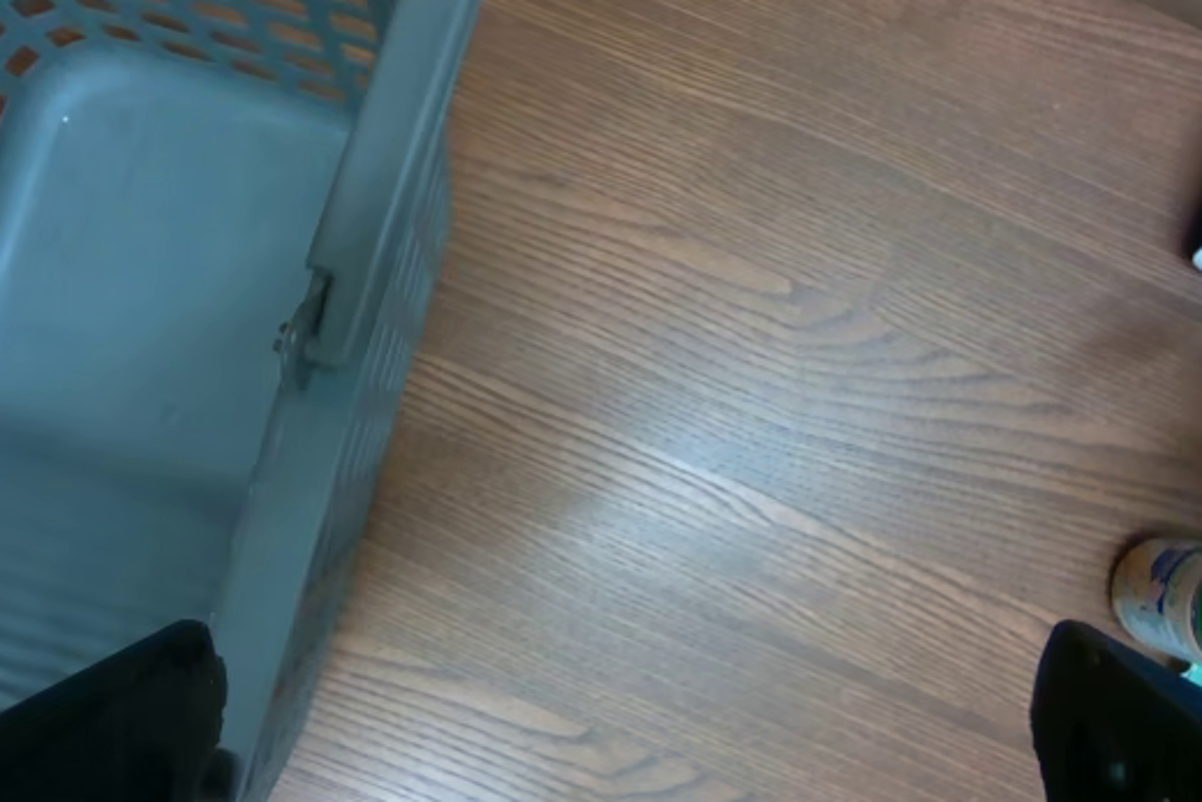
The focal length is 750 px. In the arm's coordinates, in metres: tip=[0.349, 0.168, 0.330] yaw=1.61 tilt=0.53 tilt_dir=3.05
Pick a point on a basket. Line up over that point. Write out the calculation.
Basket: pixel (151, 183)
Going straight down, the gripper lands at: (547, 499)
Offset right in the picture ≈ -0.218 m
Offset up in the picture ≈ 0.171 m
Picture right, in the arm's axes = (cos(yaw), sin(yaw)) = (cos(1.61), sin(1.61)) = (-0.039, 0.999)
Picture up, in the arm's axes = (-sin(yaw), cos(yaw)) = (-0.999, -0.039)
Move = offset right * picture right + offset up * picture up = -0.218 * (-0.039, 0.999) + 0.171 * (-0.999, -0.039) = (-0.162, -0.224) m
New position = tip + move = (0.349, 0.168) + (-0.162, -0.224) = (0.187, -0.056) m
Distance to move = sqrt((-0.162)^2 + (-0.224)^2) = 0.276 m
Lined up already (within 0.02 m)? 0.276 >= 0.02, so no
